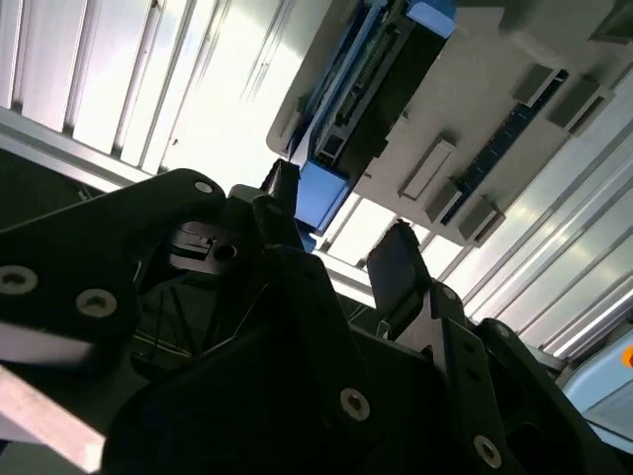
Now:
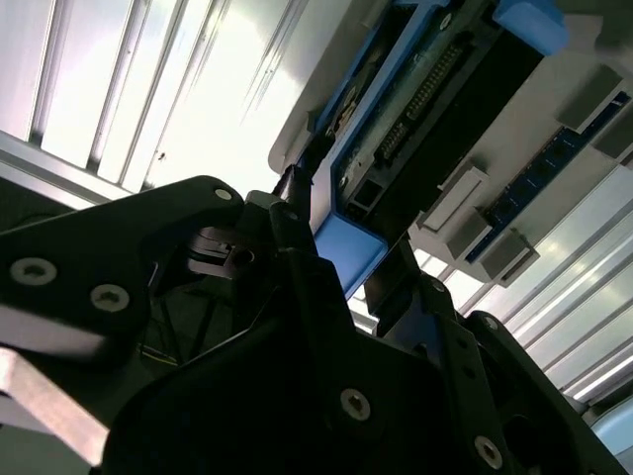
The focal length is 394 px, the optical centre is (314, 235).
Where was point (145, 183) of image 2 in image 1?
[161, 166]
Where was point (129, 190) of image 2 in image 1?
[148, 172]
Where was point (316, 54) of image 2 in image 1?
[303, 48]
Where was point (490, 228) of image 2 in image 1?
[460, 193]
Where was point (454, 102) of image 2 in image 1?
[388, 73]
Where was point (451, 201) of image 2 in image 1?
[426, 172]
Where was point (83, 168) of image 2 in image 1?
[108, 154]
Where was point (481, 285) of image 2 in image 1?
[460, 249]
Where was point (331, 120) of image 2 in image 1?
[316, 101]
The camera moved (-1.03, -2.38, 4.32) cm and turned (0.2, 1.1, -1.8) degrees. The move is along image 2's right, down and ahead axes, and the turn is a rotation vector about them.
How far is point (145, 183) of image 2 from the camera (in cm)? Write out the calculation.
In image 1: (161, 166)
Lens distortion: small
Corrected for the turn = (161, 166) rotated by (-0.2, -1.1, 1.8) degrees = (155, 162)
Shift in y = 162 − 183 = -21 px
Pixels from centre = 162 − 235 = -73 px
Depth = (focal length × move down − pixels from centre × move ahead) ÷ shift = (394 × (-2.38) − (-73) × 4.32) ÷ (-21) = (-937.72 − (-315.36)) ÷ (-21) = -622.36 ÷ (-21) = 29.6 cm
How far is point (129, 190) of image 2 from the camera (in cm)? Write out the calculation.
In image 1: (148, 172)
Lens distortion: small
Corrected for the turn = (148, 172) rotated by (-0.2, -1.1, 1.8) degrees = (141, 168)
Shift in y = 168 − 190 = -22 px
Pixels from centre = 168 − 235 = -67 px
Depth = (focal length × move down − pixels from centre × move ahead) ÷ shift = (394 × (-2.38) − (-67) × 4.32) ÷ (-22) = (-937.72 − (-289.44)) ÷ (-22) = -648.28 ÷ (-22) = 29.5 cm
